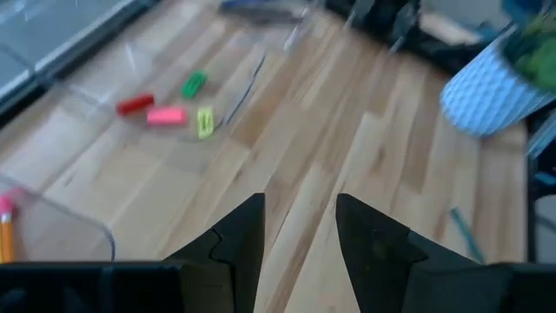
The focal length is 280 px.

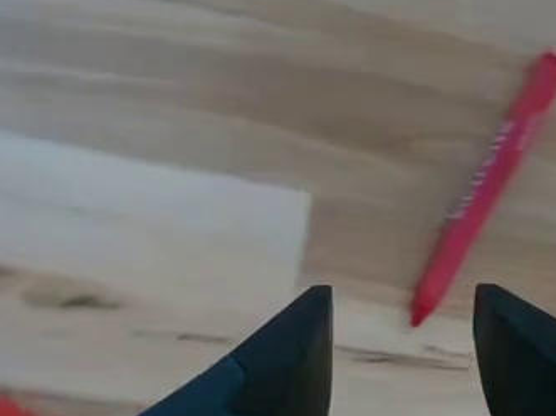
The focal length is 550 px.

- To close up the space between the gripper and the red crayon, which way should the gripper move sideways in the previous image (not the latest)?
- Left.
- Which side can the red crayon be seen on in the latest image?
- Right.
